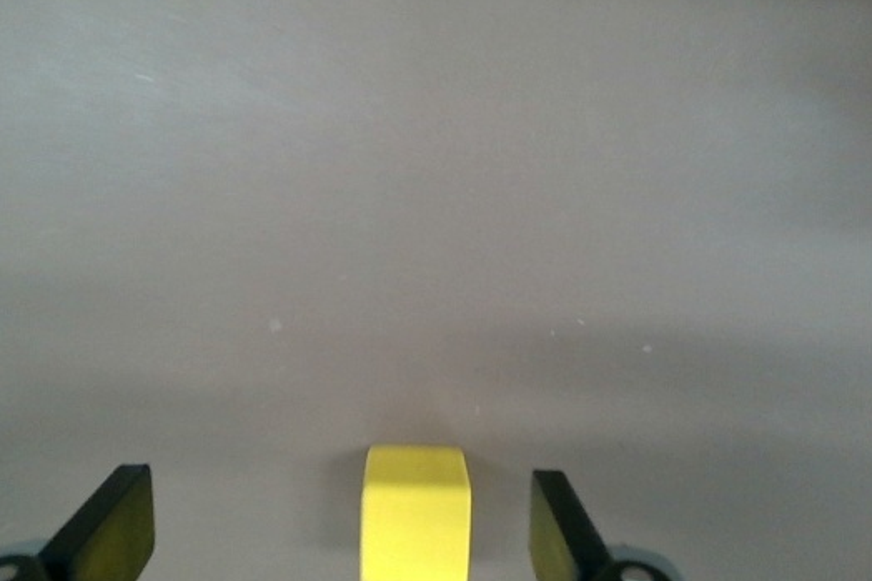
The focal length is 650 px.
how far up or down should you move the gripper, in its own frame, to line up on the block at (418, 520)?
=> Down: 0.079 meters.
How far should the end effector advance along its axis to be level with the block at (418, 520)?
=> Roughly 0.123 meters.
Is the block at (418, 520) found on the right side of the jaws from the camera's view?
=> Yes.
